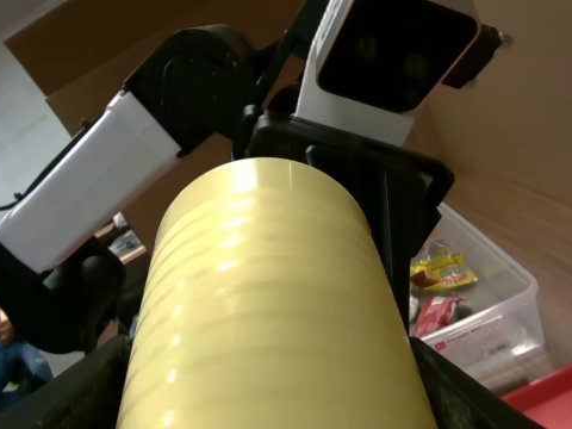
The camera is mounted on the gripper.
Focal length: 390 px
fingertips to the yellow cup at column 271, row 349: 0.03 m
